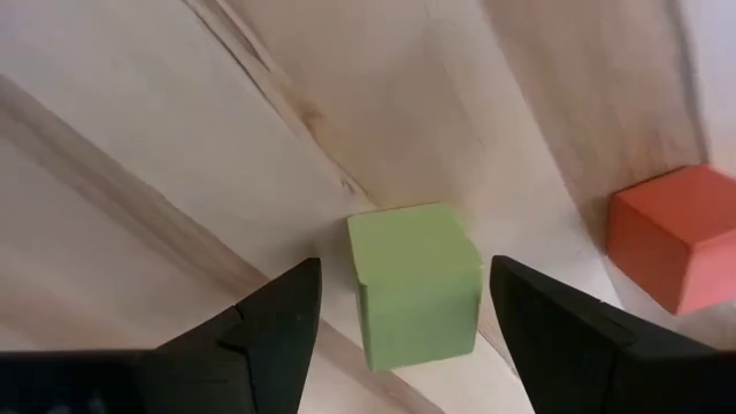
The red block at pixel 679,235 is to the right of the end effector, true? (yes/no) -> Yes
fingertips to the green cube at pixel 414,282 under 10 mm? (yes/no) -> No
